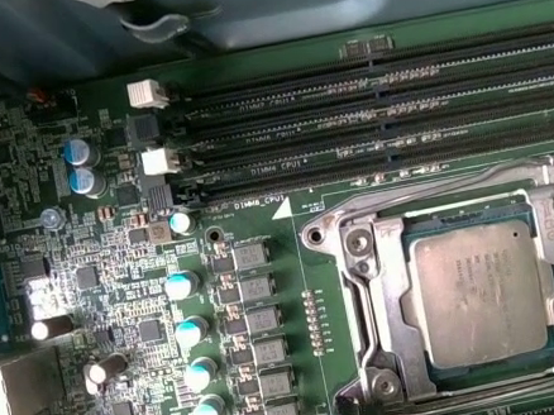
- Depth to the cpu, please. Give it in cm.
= 15.9
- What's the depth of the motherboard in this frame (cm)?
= 16.3
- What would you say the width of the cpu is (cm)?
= 4.2
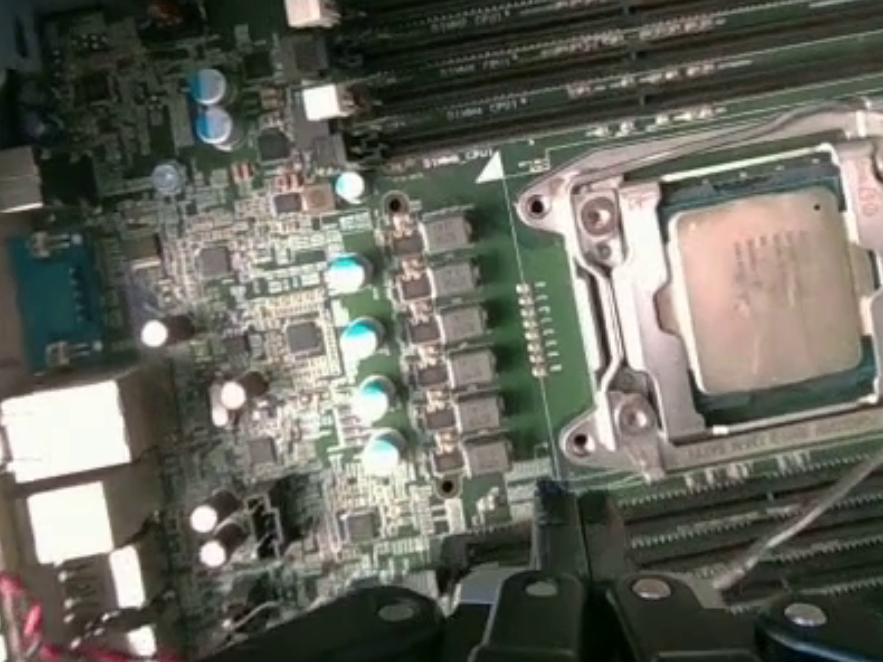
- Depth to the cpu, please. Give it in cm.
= 20.1
